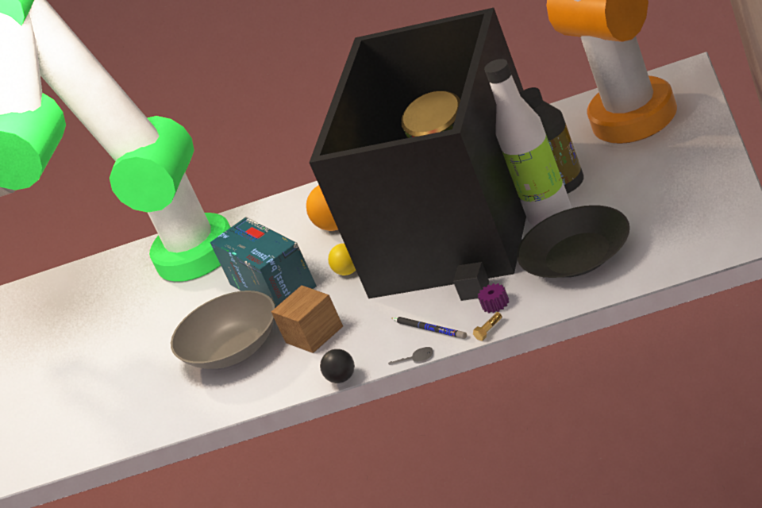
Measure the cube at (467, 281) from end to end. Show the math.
Physical span ≈ 4.5 cm
Endpoints: (454, 284), (488, 278)
Apparent span = √((488 − 454)² + (284 − 278)²) = 35 px
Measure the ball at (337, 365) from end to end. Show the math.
Physical span ≈ 4.2 cm
Endpoints: (337, 348), (337, 382)
Apparent span = 382 − 348 = 34 px
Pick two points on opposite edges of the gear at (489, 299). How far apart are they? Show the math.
Physical span ≈ 3.5 cm
Endpoints: (480, 303), (506, 293)
Apparent span = √((506 − 480)² + (303 − 293)²) = 28 px
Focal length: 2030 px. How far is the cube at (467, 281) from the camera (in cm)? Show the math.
Depth = focal length × physical span ÷ apparent span = 2030 × 4.5 ÷ 35 = 261.0 cm
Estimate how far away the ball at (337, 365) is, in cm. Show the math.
Depth = focal length × physical span ÷ apparent span = 2030 × 4.2 ÷ 34 = 250.8 cm
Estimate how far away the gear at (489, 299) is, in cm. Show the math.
Depth = focal length × physical span ÷ apparent span = 2030 × 3.5 ÷ 28 = 253.8 cm
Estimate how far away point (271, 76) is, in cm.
482.2
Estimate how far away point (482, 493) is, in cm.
334.2
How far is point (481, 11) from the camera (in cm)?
269.1
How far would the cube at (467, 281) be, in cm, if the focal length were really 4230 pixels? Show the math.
Depth = focal length × physical span ÷ apparent span = 4230 × 4.5 ÷ 35 = 543.9 cm
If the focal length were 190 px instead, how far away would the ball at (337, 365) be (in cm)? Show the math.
Depth = focal length × physical span ÷ apparent span = 190 × 4.2 ÷ 34 = 23.5 cm
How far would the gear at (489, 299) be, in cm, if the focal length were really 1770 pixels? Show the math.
Depth = focal length × physical span ÷ apparent span = 1770 × 3.5 ÷ 28 = 221.2 cm
